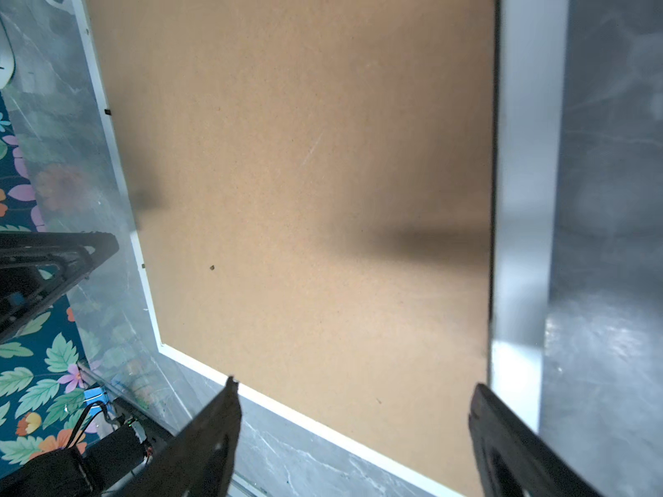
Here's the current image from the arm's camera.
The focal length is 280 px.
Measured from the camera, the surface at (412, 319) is 13.4cm away.
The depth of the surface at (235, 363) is 23.1cm.
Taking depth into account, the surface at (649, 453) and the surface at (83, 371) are 90.0cm apart.
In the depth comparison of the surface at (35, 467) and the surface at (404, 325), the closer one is the surface at (404, 325).
